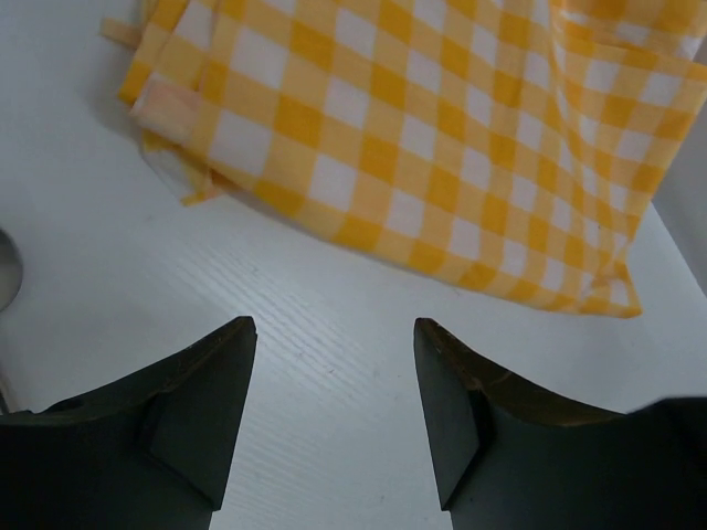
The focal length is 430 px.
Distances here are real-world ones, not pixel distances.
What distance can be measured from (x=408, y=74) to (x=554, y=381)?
0.941ft

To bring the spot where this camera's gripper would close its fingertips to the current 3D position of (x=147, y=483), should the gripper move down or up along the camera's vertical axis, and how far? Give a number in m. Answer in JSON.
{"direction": "down", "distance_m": 0.018}

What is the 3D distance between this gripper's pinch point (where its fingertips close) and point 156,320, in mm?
105

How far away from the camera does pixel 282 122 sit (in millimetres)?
215

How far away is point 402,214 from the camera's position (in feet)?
0.840

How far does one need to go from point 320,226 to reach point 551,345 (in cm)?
25.8

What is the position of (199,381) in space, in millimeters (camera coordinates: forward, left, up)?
(92, 34, -24)

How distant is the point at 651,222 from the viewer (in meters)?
0.496

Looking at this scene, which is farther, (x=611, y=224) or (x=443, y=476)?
(x=611, y=224)

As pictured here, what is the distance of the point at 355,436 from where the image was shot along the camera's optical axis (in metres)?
0.264

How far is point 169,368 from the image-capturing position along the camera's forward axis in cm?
9.3

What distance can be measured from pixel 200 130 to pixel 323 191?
0.066 metres

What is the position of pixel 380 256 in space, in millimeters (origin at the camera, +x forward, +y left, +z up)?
(264, -15, 9)

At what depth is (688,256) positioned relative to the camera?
562mm

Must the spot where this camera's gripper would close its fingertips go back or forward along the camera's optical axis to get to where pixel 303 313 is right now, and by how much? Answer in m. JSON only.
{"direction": "forward", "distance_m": 0.097}

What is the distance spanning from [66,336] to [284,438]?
0.393 feet

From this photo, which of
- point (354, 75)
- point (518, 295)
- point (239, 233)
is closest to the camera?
point (239, 233)

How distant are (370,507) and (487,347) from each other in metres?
0.144

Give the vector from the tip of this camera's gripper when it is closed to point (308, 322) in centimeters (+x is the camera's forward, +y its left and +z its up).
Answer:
(9.9, 2.2, -1.4)

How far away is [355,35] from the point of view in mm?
253

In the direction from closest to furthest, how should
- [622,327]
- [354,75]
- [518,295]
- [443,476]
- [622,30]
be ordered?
[443,476]
[354,75]
[518,295]
[622,30]
[622,327]

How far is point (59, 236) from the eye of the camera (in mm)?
184

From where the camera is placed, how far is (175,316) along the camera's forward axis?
0.685 feet

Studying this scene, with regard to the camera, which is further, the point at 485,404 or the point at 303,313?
the point at 303,313

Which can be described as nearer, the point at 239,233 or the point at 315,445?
the point at 239,233

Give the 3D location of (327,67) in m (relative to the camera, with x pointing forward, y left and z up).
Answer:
(0.238, 0.016, 0.112)

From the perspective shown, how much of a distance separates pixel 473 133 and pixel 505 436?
27.1cm
